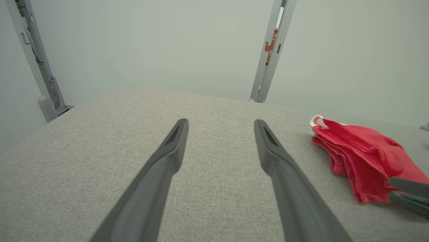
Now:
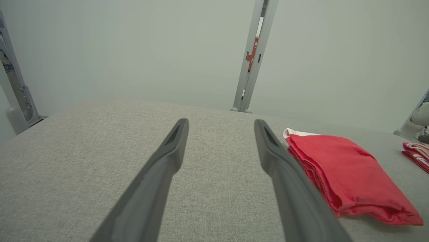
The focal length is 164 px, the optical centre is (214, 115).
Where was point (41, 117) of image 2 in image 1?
[68, 107]
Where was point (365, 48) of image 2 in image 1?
[393, 38]
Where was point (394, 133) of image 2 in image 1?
[420, 128]
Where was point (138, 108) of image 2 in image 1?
[162, 96]
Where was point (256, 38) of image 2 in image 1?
[276, 30]
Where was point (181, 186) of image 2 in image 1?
[209, 169]
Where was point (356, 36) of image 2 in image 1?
[383, 25]
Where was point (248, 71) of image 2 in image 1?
[266, 64]
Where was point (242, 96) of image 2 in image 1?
[258, 90]
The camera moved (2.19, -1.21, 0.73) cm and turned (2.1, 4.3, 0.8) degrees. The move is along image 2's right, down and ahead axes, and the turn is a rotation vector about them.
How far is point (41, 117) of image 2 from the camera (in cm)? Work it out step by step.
Match in image 1: (68, 107)
Lens distortion: too large to triangulate
Depth by eye ≈ 79.1 cm
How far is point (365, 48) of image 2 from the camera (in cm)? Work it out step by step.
Match in image 1: (393, 38)
Lens distortion: too large to triangulate
Depth by eye ≈ 69.0 cm
